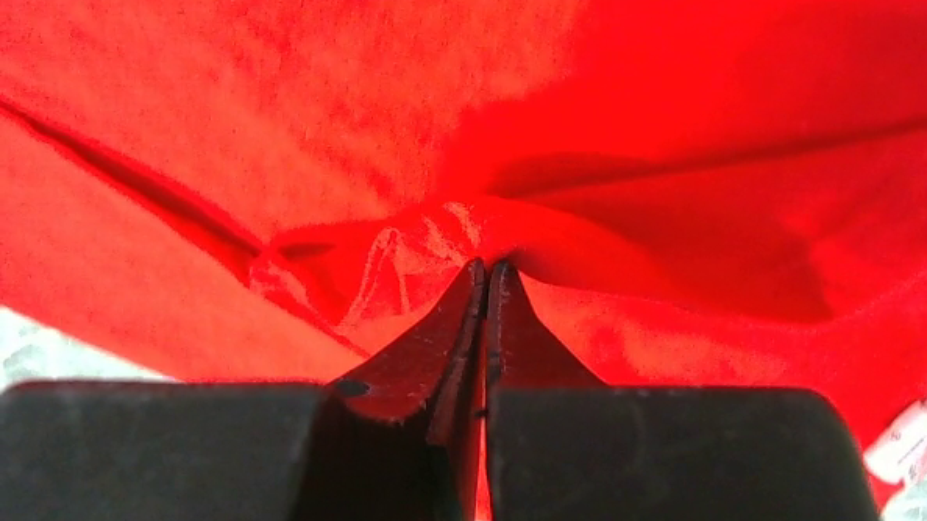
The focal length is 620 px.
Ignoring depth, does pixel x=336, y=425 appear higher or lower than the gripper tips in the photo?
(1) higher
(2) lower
(2) lower
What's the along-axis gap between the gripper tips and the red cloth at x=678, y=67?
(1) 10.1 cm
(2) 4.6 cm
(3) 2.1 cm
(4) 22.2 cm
(2) 4.6 cm
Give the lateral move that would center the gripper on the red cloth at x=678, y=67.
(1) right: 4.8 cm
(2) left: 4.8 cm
(1) right: 4.8 cm
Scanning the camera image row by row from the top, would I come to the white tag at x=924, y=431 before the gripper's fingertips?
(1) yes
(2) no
(2) no
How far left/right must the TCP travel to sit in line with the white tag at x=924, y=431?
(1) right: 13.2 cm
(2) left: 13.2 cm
(1) right: 13.2 cm
